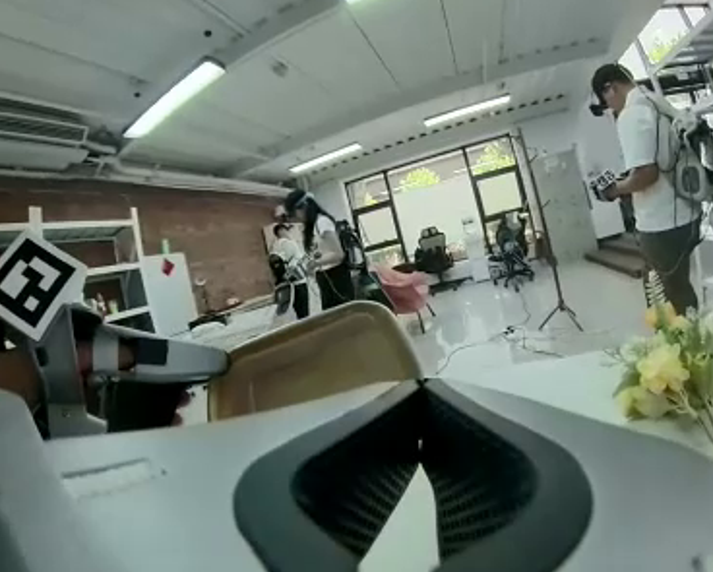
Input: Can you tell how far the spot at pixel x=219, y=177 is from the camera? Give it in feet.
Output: 13.9
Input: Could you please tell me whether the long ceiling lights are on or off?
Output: Switched on
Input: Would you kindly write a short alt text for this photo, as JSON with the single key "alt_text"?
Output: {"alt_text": "View past black gripper fingers at a white table with a tan tray and yellow flowers, with people wearing headsets and backpacks in a bright room behind."}
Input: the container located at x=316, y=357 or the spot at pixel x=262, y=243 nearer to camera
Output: container located at x=316, y=357
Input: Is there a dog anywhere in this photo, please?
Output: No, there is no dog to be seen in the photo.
